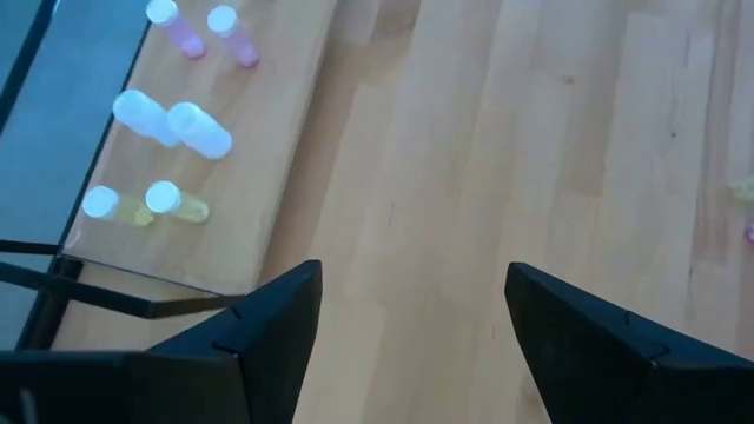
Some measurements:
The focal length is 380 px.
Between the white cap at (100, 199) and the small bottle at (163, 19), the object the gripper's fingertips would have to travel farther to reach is the small bottle.
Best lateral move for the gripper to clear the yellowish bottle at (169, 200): right.
